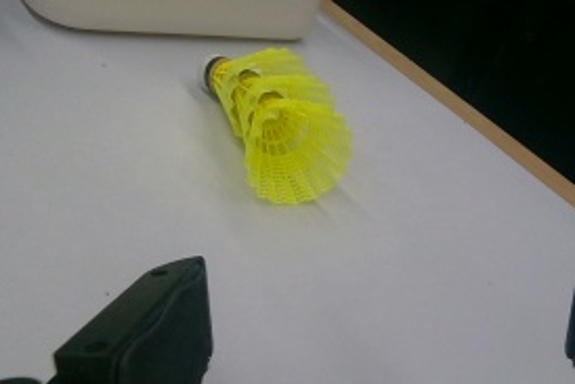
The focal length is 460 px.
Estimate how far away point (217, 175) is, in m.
0.270
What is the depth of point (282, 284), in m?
0.229
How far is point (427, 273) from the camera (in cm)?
27.4
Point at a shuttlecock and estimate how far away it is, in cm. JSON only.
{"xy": [286, 122], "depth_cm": 27.0}
